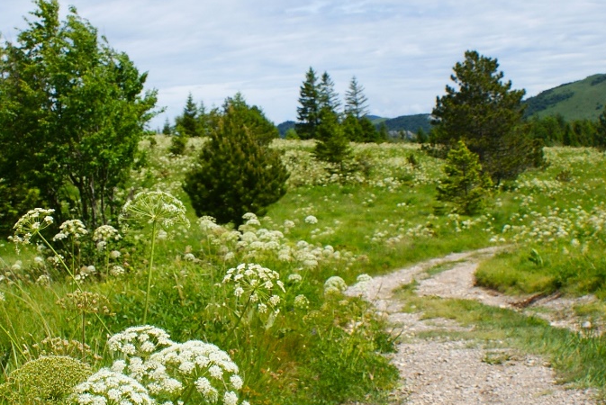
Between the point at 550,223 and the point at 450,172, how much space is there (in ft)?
29.2

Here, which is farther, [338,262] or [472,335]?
[338,262]

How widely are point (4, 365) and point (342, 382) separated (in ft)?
10.9

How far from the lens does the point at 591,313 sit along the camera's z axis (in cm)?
1151

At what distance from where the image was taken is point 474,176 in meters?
28.6

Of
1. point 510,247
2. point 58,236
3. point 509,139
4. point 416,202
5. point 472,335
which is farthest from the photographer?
point 509,139

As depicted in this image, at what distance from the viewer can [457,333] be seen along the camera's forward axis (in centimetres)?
1026

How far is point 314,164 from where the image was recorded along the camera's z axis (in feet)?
134

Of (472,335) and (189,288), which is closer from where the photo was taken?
(189,288)

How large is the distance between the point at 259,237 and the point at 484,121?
2820 centimetres

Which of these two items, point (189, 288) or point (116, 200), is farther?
point (116, 200)

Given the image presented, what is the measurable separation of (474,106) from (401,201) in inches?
368

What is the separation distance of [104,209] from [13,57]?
4371 millimetres

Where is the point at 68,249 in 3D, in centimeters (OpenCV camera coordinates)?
(-399, 81, 1209)

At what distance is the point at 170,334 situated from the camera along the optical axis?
244 inches

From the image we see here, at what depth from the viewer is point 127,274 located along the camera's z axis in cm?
974

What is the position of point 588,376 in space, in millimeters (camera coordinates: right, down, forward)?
(2781, 1726, 7602)

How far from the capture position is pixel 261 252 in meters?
10.9

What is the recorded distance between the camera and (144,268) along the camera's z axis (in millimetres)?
9476

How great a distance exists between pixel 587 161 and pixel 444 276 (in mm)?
35069

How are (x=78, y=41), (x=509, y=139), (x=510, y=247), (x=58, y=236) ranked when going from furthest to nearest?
(x=509, y=139), (x=510, y=247), (x=78, y=41), (x=58, y=236)

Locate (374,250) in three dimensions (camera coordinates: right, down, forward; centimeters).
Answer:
(188, 132, 2035)

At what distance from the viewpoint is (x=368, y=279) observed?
10110mm
